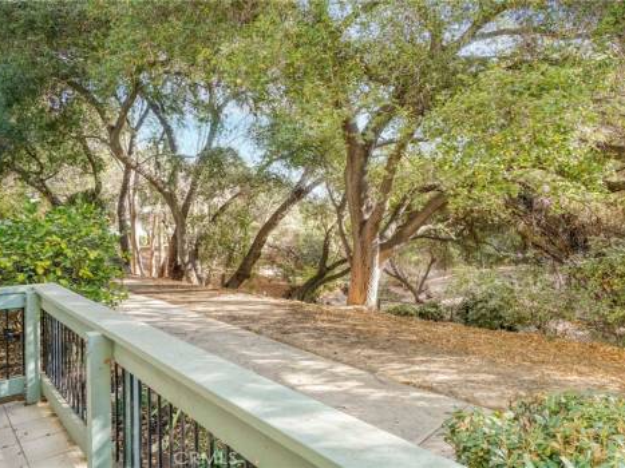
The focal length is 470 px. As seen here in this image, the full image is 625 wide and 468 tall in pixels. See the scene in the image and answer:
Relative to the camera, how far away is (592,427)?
174cm

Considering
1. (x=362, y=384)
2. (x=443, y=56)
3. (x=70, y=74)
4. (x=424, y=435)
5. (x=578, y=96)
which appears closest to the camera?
(x=424, y=435)

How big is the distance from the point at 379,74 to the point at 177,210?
7.58 meters

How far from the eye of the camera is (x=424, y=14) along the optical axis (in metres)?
6.36

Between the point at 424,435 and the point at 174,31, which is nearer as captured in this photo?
the point at 424,435

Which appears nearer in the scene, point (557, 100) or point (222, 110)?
point (557, 100)

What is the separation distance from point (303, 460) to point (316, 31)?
645cm

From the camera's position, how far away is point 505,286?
7733 millimetres

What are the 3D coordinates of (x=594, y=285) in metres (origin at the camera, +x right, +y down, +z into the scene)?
(3.96, 0.72, 6.60)

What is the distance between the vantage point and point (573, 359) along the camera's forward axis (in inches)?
212

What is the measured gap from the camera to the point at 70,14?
898cm

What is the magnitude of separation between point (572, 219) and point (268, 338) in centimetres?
648

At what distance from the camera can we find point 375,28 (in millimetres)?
6564

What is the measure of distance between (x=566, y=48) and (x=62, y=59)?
364 inches

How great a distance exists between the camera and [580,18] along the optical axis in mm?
6194

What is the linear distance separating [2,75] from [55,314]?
321 inches

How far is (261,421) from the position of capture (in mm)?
1217

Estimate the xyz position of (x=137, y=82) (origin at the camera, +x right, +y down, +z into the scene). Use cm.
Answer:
(-364, -315, 990)

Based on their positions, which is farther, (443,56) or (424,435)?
(443,56)

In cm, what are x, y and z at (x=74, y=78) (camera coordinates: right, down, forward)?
(-522, -342, 1047)

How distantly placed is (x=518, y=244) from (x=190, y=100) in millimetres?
8410

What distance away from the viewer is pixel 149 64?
8892 millimetres

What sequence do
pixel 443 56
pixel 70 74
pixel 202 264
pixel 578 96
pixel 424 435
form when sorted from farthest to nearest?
pixel 202 264 > pixel 70 74 > pixel 443 56 > pixel 578 96 > pixel 424 435
